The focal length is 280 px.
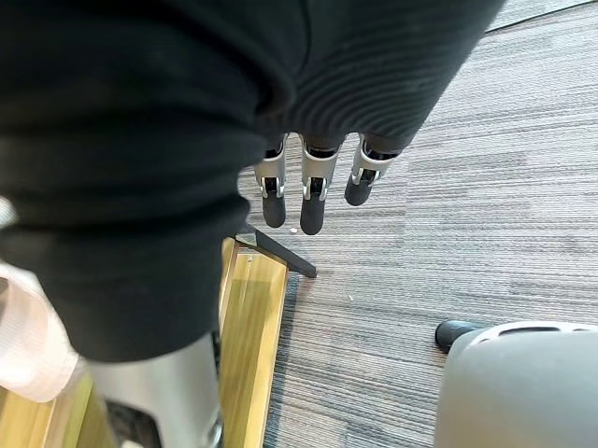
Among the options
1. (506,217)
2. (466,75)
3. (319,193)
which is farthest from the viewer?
(466,75)

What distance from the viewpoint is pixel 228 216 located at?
56mm

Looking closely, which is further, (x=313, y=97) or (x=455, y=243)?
(x=455, y=243)

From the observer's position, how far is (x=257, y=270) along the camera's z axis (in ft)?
1.845

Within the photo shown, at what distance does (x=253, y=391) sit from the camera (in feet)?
1.665

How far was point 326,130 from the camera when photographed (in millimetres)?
81

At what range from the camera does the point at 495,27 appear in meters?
0.618

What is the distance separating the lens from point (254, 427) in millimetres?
494

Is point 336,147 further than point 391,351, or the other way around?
point 391,351

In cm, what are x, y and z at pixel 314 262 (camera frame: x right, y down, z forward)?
(5.1, 6.3, 64.1)

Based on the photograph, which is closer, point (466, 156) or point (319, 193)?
point (319, 193)

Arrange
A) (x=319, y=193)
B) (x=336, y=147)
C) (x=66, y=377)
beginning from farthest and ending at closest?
(x=66, y=377), (x=319, y=193), (x=336, y=147)

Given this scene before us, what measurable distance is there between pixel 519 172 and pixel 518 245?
0.458ft

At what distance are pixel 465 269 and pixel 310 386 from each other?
371 millimetres

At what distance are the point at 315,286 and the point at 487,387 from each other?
1.680 ft

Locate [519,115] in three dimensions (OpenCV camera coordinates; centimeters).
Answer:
(44.1, -23.2, 54.5)

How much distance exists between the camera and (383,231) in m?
0.593

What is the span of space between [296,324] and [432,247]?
318 mm

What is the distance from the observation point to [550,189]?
48.8 cm

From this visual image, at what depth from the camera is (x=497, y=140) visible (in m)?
0.549

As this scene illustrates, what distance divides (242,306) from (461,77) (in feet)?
2.214

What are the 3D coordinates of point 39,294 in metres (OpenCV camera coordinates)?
(-0.200, 0.047, 0.224)
